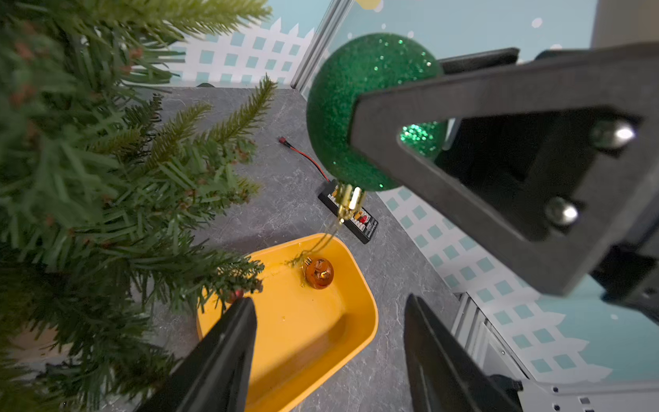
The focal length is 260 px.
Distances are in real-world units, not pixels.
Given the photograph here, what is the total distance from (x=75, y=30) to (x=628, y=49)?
6.36 inches

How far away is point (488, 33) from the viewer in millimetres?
512

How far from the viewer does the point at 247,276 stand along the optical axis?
0.466ft

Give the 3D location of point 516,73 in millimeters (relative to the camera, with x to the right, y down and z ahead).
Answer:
(49, -33, 69)

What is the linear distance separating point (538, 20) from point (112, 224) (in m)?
0.672

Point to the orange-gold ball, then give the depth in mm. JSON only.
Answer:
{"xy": [320, 273], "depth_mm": 434}

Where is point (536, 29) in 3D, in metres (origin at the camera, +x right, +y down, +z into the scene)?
(0.379, -0.303, 0.470)

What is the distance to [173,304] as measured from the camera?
0.426 ft

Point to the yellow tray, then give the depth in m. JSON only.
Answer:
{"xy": [367, 328], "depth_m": 0.406}

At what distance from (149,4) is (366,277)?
1.687 ft

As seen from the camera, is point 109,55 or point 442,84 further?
point 109,55

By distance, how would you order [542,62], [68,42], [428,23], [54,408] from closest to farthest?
[542,62] < [68,42] < [54,408] < [428,23]

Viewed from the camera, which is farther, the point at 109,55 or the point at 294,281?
the point at 294,281

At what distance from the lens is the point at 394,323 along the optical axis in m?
0.518

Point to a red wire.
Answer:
(310, 158)

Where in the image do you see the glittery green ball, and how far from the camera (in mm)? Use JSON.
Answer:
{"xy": [349, 93], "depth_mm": 87}

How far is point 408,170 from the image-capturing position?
8.4 cm

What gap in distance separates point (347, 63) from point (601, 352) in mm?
796

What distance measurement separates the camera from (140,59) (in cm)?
10.0

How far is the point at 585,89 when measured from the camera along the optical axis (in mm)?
66

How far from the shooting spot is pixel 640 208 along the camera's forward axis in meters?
0.072
